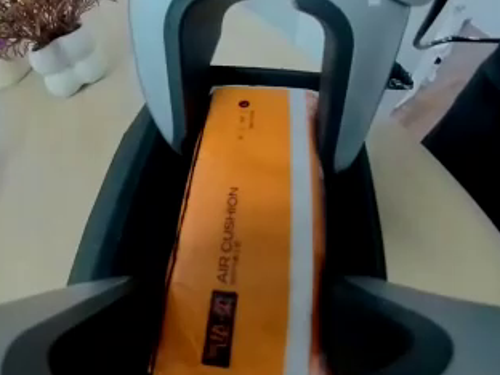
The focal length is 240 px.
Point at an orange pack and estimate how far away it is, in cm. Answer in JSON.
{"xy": [241, 342], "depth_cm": 7.3}
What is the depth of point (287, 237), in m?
0.094
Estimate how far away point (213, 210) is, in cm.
10.0
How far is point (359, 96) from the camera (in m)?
0.095
